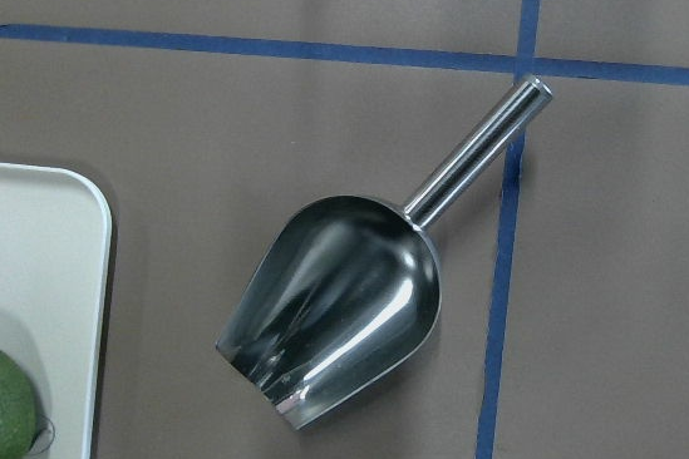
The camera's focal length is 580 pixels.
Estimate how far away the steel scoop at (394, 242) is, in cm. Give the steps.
Physical span ≈ 23.3 cm
Edges: (254, 383), (548, 90)
Apparent span = sqrt((548 - 254)^2 + (383 - 90)^2) = 415 px
Distance from the camera = focal length * physical span / apparent span = 580 * 23.3 / 415 = 32.6 cm
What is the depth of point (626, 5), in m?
0.330
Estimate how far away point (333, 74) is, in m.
0.349
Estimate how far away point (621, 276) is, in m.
0.333
